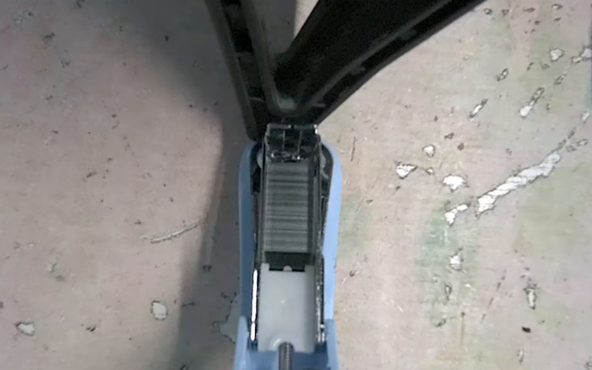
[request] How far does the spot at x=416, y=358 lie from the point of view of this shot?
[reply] around 149 mm
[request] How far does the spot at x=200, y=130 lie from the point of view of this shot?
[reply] around 148 mm
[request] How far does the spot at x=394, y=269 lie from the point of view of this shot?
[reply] around 151 mm
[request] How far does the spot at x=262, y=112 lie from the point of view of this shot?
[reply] around 127 mm
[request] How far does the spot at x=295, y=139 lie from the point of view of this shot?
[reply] around 129 mm
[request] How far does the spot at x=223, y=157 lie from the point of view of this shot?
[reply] around 147 mm
